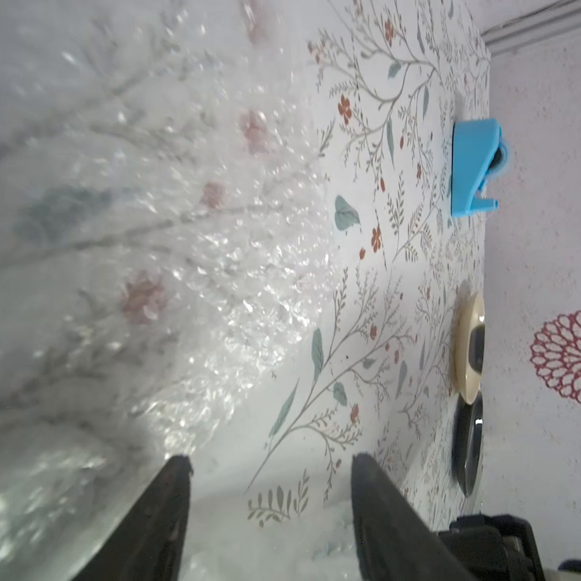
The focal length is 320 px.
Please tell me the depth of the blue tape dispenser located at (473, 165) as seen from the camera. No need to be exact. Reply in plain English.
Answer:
Roughly 352 mm from the viewpoint.
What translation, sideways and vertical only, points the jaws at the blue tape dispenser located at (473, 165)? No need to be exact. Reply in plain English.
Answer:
Just 206 mm right and 40 mm up.
